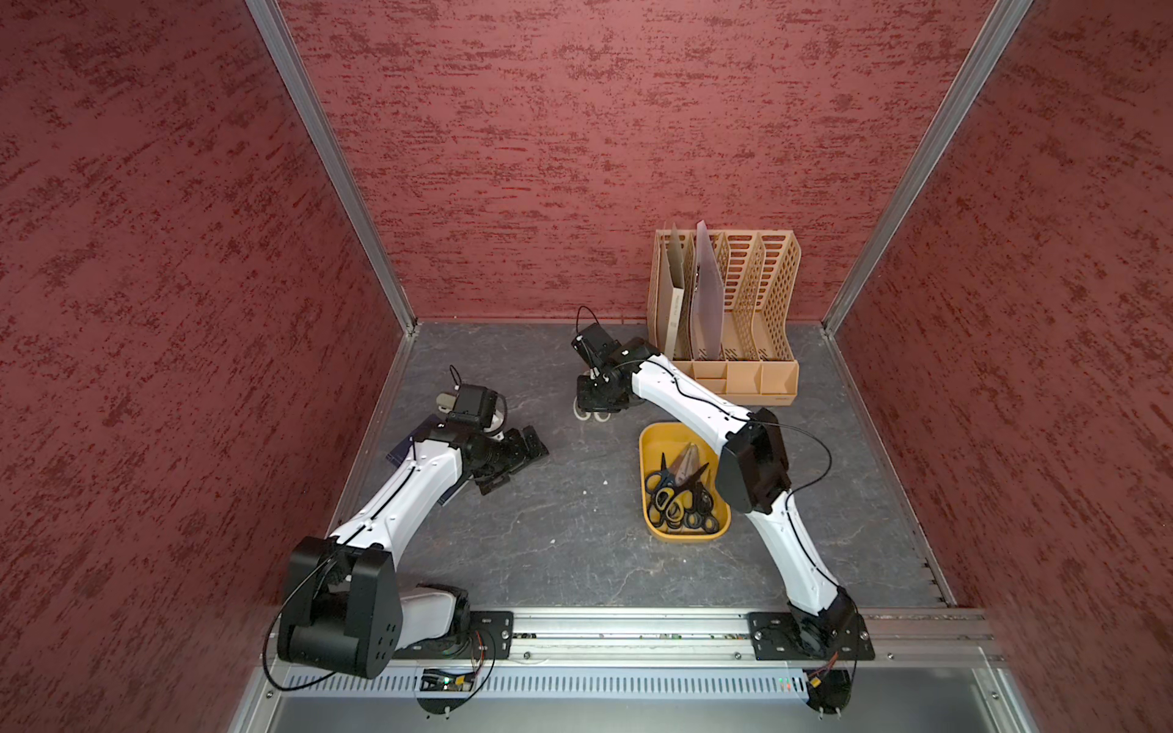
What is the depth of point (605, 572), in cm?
82.7
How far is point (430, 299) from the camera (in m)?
1.219
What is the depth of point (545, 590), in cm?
80.4
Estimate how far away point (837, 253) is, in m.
1.100
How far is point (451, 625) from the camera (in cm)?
64.5
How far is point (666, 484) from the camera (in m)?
0.909
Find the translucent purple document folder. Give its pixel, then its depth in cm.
(708, 336), 119.0 cm
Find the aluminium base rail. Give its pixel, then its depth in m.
(564, 634), 0.772 m
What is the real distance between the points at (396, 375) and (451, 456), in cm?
68.8
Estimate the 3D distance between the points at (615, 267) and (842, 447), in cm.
68.5
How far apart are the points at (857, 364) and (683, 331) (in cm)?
54.5
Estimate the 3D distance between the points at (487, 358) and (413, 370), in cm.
18.7
